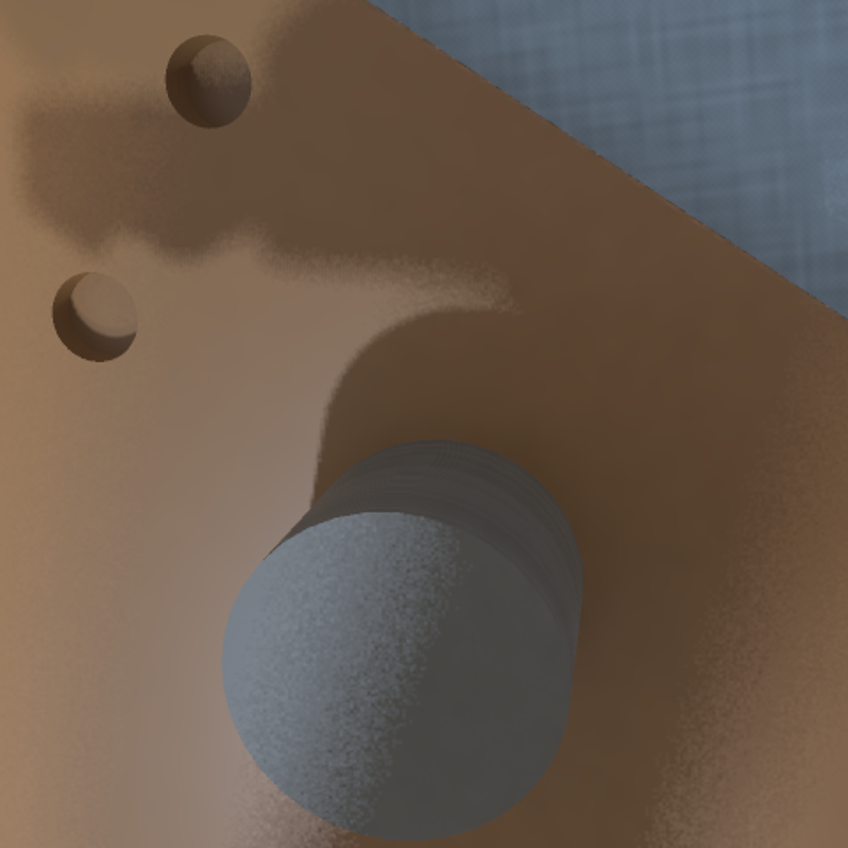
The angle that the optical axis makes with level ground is 73 deg.
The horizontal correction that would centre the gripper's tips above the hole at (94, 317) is 7.3 cm.
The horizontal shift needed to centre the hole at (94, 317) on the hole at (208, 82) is 4.3 cm.
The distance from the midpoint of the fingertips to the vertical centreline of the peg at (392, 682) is 1.6 cm.
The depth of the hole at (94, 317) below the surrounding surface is 0.6 cm.
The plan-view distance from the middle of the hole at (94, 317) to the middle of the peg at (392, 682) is 7.2 cm.
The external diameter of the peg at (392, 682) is 4.8 cm.
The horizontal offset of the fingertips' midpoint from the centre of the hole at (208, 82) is 8.0 cm.
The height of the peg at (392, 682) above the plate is 3.9 cm.
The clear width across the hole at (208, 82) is 1.4 cm.
